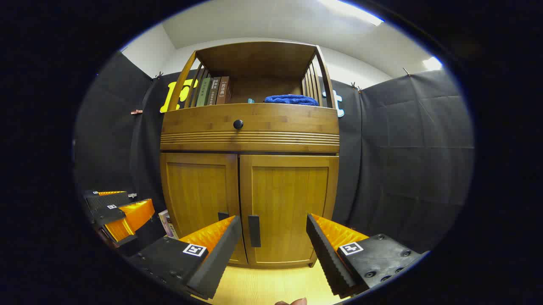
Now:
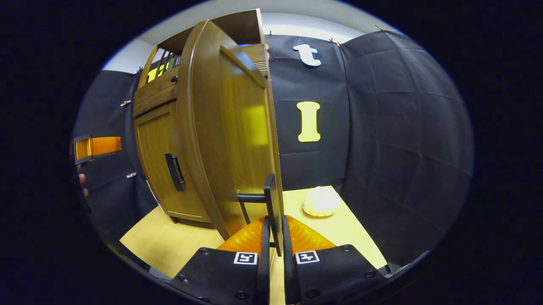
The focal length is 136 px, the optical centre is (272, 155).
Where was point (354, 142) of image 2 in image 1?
[361, 190]
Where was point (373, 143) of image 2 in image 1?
[379, 192]
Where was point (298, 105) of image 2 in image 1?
hidden
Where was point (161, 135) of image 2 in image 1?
[209, 187]
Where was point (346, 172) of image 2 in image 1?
[350, 216]
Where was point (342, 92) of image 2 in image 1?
[357, 143]
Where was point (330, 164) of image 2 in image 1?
[337, 209]
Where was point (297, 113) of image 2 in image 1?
hidden
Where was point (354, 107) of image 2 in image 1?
[364, 159]
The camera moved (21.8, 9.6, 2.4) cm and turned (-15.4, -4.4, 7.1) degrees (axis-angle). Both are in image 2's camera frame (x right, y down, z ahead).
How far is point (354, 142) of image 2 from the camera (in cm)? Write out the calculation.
Match in image 1: (361, 190)
Lens distortion: too large to triangulate
Depth by eye: about 89.1 cm
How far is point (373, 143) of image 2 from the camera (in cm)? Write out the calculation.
Match in image 1: (379, 192)
Lens distortion: too large to triangulate
Depth by eye: about 70.8 cm
